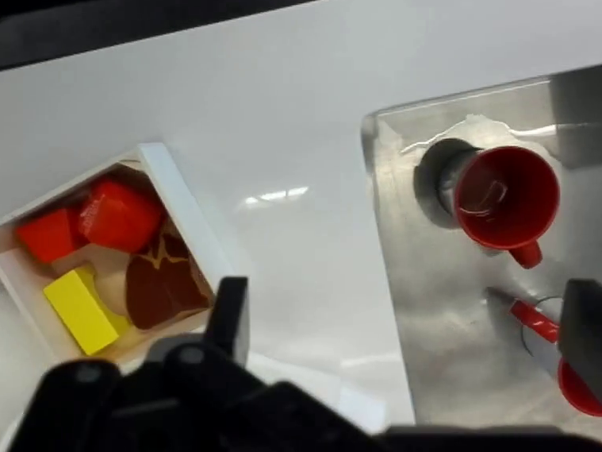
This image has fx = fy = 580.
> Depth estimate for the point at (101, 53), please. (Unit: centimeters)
Looks like 43.2 cm.
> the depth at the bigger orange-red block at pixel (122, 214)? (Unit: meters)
Looks like 0.395 m.
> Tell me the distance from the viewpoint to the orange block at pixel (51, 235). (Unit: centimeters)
Around 40.8 cm.
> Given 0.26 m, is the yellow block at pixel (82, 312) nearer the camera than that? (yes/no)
no
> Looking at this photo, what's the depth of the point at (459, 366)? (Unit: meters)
Maybe 0.604 m.
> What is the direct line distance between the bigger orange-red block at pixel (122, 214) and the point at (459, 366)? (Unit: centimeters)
Looks like 38.6 cm.
